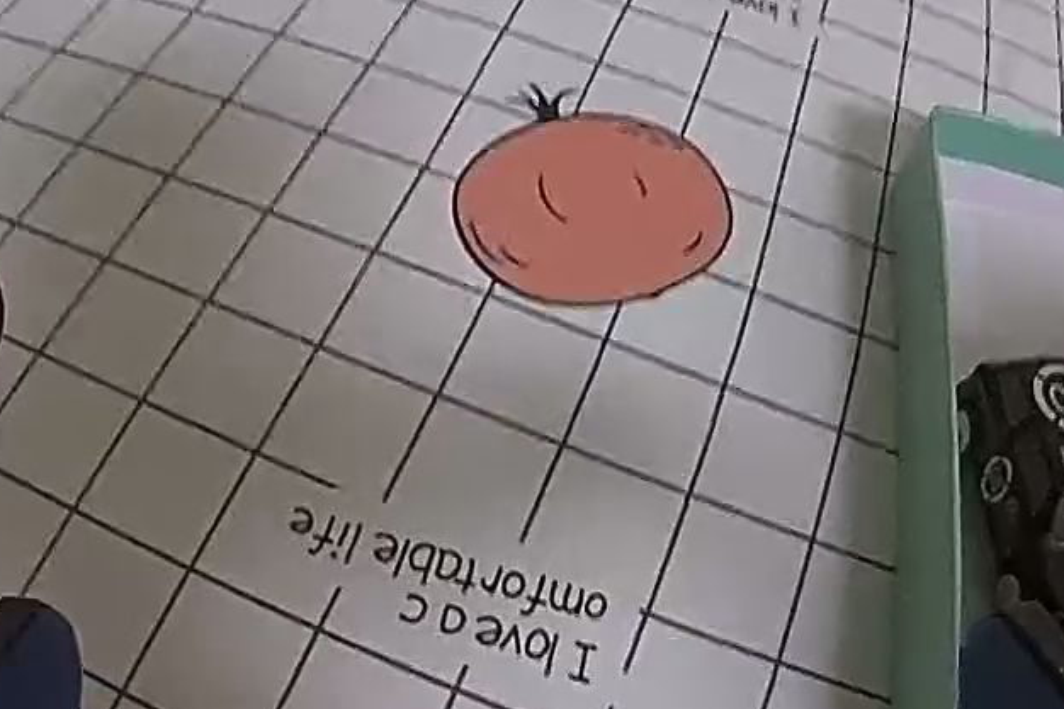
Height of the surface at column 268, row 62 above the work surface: 0 cm
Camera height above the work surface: 20 cm
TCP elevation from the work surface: 7 cm
